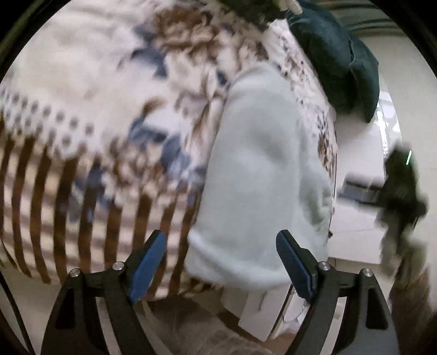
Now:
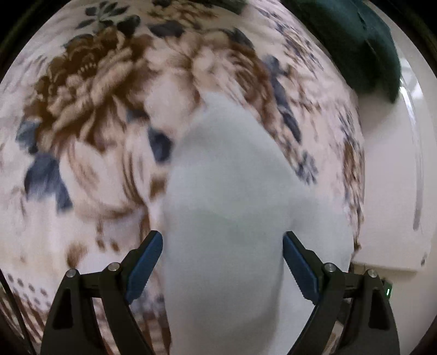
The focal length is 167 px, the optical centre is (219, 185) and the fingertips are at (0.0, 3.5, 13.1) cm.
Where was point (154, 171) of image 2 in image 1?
[216, 87]
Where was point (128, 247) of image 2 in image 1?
[193, 116]
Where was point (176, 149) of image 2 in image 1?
[227, 83]
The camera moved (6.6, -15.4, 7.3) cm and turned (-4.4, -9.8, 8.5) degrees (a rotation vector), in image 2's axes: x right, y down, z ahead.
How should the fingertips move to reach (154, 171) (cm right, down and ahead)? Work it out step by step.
In image 1: (216, 87)
Lens distortion: too large to triangulate
Depth ~ 13.6 cm
Right of the camera ~ -5.6 cm
Down from the camera ~ -1.3 cm
Offset = (right, down, depth) - fingertips = (-5.6, -1.3, 13.6) - (0.0, 3.5, 13.1) = (-5.6, -4.8, 0.5) cm
Is that point where the fingertips would close? no
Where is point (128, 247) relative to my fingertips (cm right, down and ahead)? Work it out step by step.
In image 1: (193, 116)
Lens distortion: too large to triangulate
Depth ~ 12.4 cm
Right of the camera ~ -8.0 cm
Down from the camera ~ 5.4 cm
Offset = (right, down, depth) - fingertips = (-8.0, 5.4, 12.4) - (0.0, 3.5, 13.1) = (-8.0, 1.9, -0.7) cm
Is that point where the fingertips would close? no
